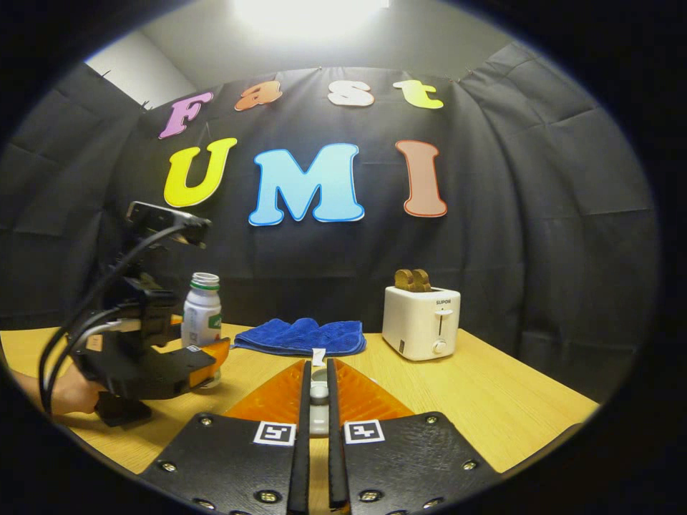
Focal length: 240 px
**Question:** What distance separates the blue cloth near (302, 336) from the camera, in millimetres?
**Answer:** Approximately 504 mm.

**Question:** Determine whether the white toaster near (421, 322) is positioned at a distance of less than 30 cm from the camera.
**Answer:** no

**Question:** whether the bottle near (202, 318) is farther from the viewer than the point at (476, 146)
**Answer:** no

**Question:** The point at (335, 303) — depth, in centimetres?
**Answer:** 68.2 cm.

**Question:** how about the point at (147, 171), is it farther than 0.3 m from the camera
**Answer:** yes

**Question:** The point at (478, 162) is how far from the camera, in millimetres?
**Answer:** About 684 mm from the camera.

